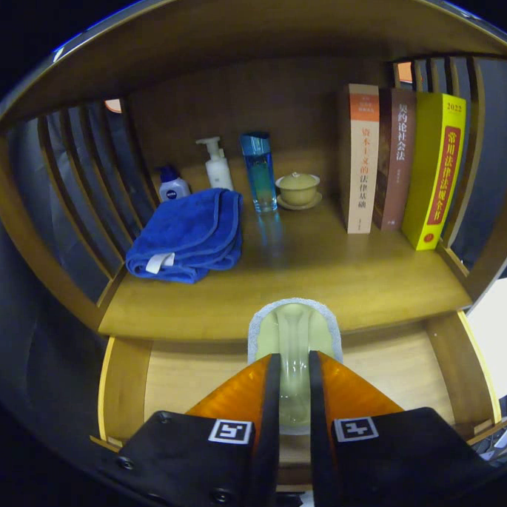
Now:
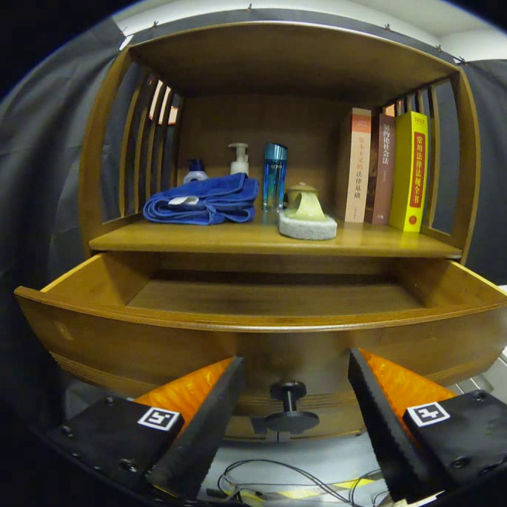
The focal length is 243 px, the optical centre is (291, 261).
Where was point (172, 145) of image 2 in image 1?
[131, 154]
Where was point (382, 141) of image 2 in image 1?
[396, 129]
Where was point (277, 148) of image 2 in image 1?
[255, 140]
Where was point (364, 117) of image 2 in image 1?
[368, 97]
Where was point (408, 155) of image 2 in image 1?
[434, 158]
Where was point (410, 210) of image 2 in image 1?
[427, 228]
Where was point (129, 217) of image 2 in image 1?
[116, 278]
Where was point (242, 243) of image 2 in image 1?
[229, 336]
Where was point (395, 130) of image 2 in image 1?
[416, 113]
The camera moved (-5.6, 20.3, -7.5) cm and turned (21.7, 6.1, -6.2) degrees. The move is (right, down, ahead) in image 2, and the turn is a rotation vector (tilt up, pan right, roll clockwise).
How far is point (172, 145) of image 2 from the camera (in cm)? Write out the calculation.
Match in image 1: (131, 154)
Lens distortion: too large to triangulate
Depth ≈ 49.3 cm
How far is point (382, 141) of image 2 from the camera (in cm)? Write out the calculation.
Match in image 1: (396, 129)
Lens distortion: too large to triangulate
Depth ≈ 41.5 cm
